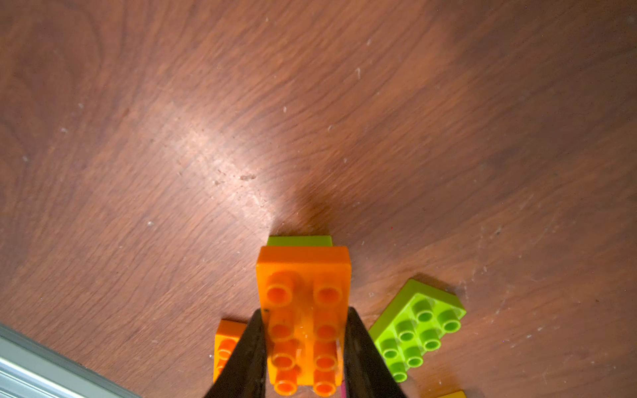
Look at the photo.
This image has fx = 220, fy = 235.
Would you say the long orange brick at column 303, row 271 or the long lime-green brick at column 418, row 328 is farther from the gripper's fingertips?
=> the long lime-green brick
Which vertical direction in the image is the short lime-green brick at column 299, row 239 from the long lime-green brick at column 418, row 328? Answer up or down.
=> up
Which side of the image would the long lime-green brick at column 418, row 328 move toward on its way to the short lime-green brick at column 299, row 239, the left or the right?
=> left
